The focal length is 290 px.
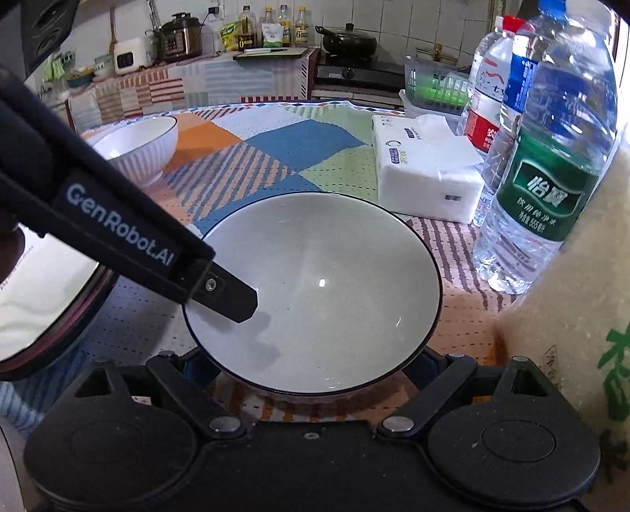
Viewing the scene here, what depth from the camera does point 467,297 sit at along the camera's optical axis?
18.4 cm

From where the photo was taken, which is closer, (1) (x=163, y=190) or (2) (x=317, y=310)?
(2) (x=317, y=310)

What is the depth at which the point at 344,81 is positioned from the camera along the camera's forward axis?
1.000m

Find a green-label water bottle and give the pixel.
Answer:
(547, 189)

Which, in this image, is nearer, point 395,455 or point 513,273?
point 395,455

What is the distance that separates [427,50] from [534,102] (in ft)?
4.226

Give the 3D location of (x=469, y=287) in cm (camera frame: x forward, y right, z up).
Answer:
(19.1, 11.7, -0.9)

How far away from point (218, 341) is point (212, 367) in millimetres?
12

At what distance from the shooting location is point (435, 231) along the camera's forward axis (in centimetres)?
23.0

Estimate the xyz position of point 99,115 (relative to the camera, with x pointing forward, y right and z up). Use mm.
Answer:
(1058, -1073, 822)

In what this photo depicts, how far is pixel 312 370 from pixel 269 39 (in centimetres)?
150.2

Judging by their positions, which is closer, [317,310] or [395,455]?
[395,455]

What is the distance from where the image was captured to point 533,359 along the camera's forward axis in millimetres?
102

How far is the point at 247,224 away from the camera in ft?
0.499

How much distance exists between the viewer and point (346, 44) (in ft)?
3.150

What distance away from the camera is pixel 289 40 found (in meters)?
1.114

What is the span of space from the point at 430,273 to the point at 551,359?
0.221 ft

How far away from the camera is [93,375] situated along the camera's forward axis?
0.222 feet
